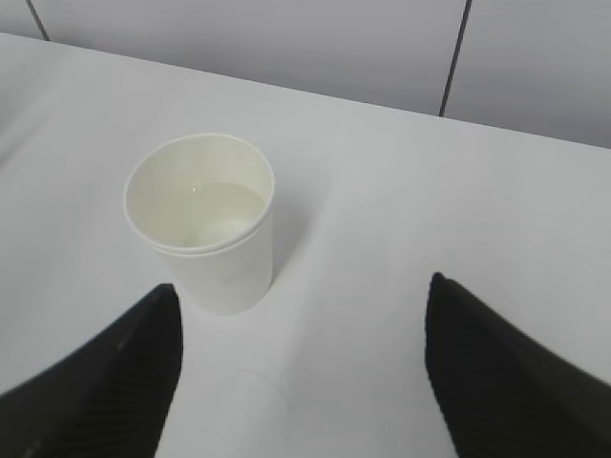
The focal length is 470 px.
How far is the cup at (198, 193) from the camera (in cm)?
26.7
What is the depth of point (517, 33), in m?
0.353
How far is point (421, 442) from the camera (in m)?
0.235
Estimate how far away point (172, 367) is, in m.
0.111
